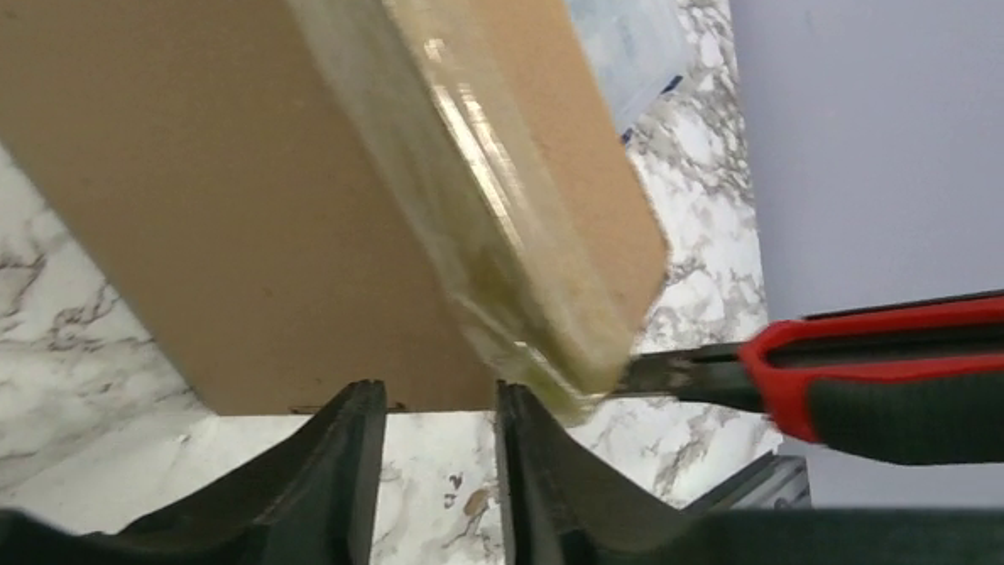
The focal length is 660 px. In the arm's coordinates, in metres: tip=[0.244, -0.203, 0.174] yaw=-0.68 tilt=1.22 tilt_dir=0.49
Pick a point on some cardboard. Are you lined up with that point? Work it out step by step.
Cardboard: pixel (122, 36)
Spot straight below the gripper: (154, 412)
Gap right in the image ≈ -0.057 m
Gap up in the image ≈ 0.088 m
Image right, in the arm's axes = (cos(yaw), sin(yaw)) = (cos(-0.68), sin(-0.68)) = (0.778, -0.629)
Image up, in the arm's axes = (-sin(yaw), cos(yaw)) = (0.629, 0.778)
Move = gap right × image right + gap up × image up = -0.057 × (0.778, -0.629) + 0.088 × (0.629, 0.778) = (0.011, 0.104) m
Goal = tip + move = (0.244, -0.203) + (0.011, 0.104) = (0.255, -0.099) m
Distance to move = √(0.011² + 0.104²) = 0.105 m
Lined up (within 0.02 m)? 0.105 ≥ 0.02, so no
